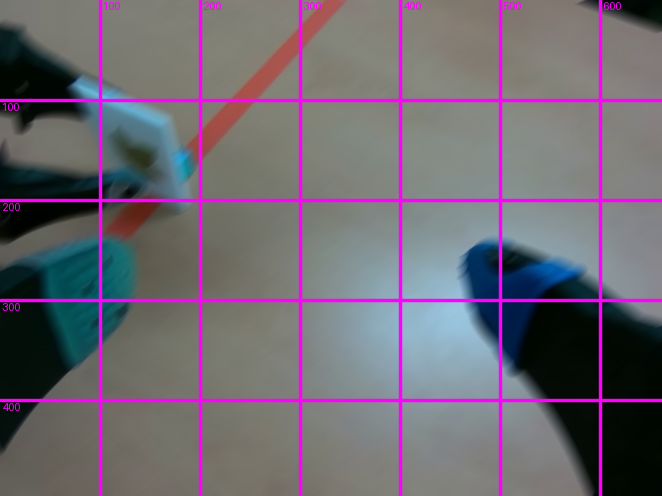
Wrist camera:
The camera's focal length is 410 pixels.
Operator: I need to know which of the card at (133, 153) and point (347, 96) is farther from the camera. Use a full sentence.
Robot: Seen from the camera, of the card at (133, 153) and point (347, 96) the further one is point (347, 96).
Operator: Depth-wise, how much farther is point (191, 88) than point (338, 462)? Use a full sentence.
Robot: From the viewpoint, point (191, 88) is farther than point (338, 462) by approximately 13.0 cm.
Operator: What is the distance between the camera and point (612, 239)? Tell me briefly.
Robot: Point (612, 239) sits 34.4 cm from the camera.
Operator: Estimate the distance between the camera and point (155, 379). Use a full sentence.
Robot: The distance between the camera and point (155, 379) comes out to 26.3 cm.
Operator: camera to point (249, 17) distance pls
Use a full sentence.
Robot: In this image, the depth of point (249, 17) is roughly 43.5 cm.
